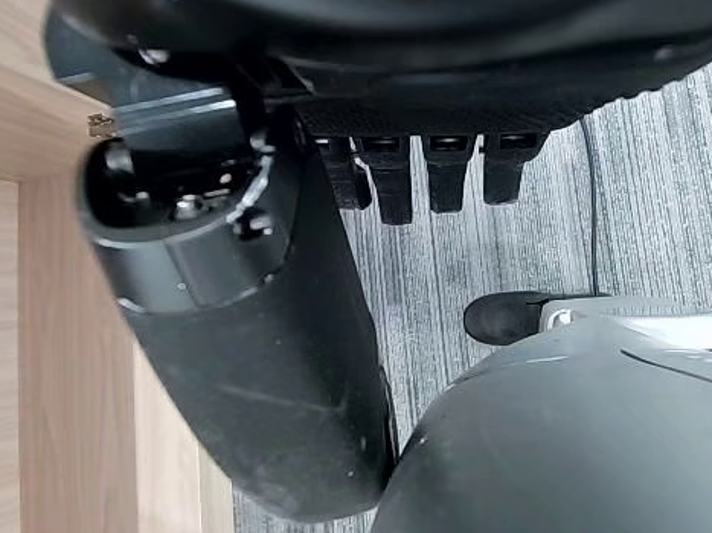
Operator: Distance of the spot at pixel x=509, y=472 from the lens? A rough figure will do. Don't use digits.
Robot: Eight centimetres
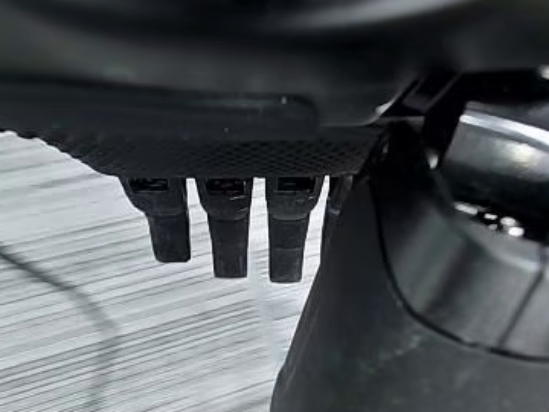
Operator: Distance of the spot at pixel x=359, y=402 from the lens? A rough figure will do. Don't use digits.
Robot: Six centimetres
